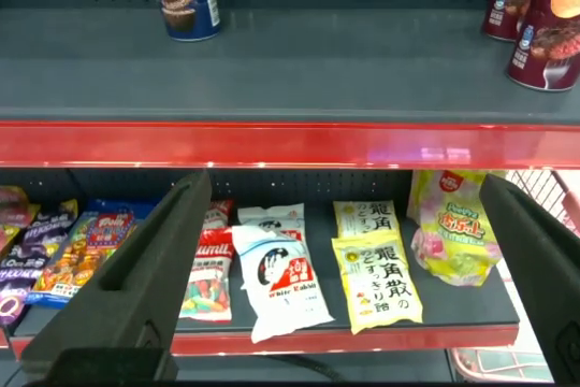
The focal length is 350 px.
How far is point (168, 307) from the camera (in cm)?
9.2
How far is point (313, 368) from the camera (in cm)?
84.8
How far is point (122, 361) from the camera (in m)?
0.063
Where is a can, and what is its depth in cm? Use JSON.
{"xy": [564, 27], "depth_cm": 30.1}
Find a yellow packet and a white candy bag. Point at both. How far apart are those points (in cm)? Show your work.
Yellow packet: at (382, 300), depth ≈ 58.1 cm
White candy bag: at (280, 278), depth ≈ 57.9 cm
Gap across the image ≈ 17.1 cm
Depth gap = 58.1 - 57.9 = 0.2 cm
Straight-line distance = sqrt(gap across the image^2 + depth gap^2) = sqrt(17.1^2 + 0.2^2) = 17.1 cm
